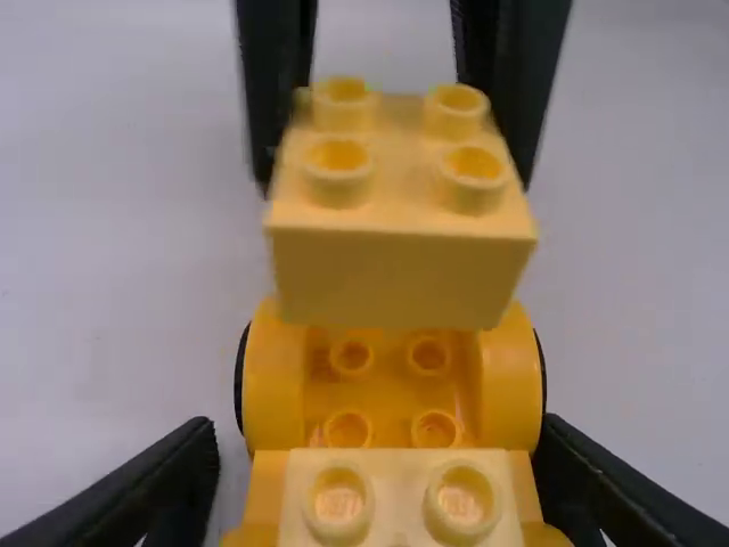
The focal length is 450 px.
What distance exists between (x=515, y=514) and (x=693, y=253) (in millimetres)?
127

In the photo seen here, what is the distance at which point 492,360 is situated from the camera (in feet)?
0.273

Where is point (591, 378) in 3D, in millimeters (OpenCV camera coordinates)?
(57, 27, 117)

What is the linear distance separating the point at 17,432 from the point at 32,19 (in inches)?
10.81

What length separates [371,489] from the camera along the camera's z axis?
0.203 ft

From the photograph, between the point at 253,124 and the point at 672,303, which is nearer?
the point at 253,124

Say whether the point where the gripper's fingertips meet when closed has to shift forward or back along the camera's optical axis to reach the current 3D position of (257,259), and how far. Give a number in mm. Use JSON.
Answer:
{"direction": "forward", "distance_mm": 47}

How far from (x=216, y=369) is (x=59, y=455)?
0.039 m

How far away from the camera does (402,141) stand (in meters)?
0.068

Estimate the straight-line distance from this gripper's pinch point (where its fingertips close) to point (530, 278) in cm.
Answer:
7.4

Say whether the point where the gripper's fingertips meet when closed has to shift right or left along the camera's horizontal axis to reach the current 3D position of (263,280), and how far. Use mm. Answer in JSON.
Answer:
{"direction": "left", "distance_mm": 34}

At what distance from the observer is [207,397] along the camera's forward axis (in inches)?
4.41

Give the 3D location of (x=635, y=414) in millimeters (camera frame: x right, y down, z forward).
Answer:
(65, 34, 111)

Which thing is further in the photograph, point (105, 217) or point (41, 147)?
point (41, 147)

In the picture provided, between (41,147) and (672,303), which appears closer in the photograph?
(672,303)

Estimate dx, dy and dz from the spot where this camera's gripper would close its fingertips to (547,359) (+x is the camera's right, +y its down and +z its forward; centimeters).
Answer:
(4.6, -1.2, 2.6)

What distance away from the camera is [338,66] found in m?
0.231

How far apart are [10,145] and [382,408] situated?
7.68 inches

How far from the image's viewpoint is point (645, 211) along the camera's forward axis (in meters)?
0.161

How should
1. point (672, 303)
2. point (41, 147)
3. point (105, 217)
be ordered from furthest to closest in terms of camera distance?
point (41, 147) > point (105, 217) > point (672, 303)

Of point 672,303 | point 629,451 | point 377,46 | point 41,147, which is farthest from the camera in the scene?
point 377,46

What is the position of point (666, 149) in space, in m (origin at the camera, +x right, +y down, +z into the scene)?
(0.124, -0.054, 0.186)

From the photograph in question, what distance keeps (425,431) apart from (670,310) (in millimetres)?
94

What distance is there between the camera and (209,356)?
0.119 m

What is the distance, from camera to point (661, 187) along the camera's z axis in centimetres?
17.0

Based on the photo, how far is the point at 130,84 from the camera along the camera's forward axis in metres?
0.215

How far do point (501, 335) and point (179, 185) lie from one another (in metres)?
0.134
